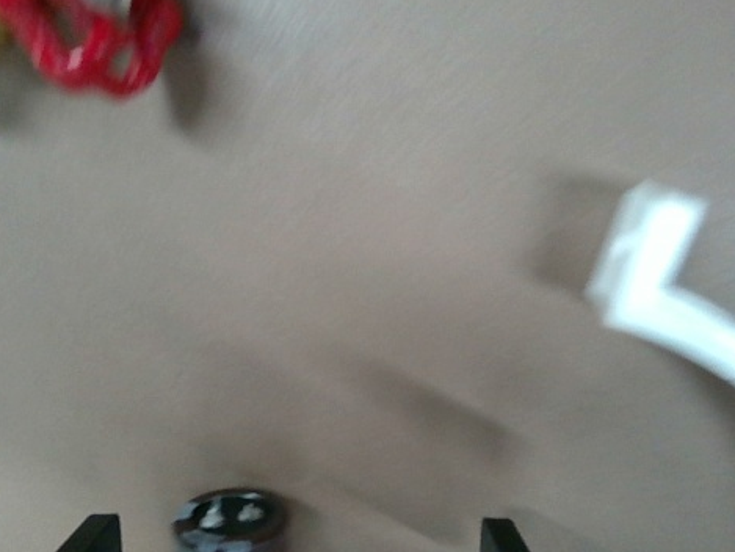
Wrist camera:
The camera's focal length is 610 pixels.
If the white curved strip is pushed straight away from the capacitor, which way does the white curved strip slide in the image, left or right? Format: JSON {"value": "right"}
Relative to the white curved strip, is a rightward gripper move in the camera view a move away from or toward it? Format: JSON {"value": "toward"}
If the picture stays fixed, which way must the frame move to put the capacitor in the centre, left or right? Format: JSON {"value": "left"}
